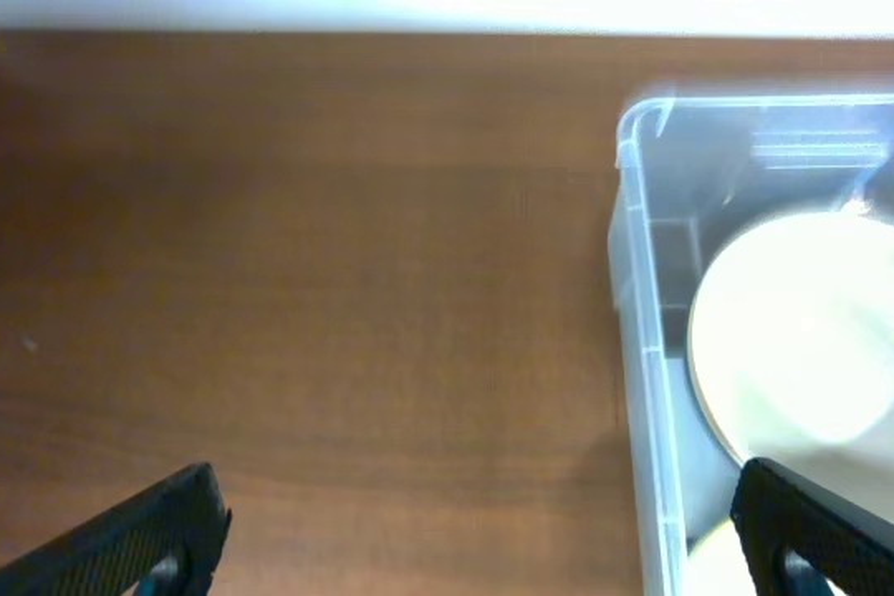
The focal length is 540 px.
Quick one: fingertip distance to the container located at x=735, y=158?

About 34.9 centimeters.

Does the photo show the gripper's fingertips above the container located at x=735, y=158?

No.

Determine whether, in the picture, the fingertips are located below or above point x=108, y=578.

Above.

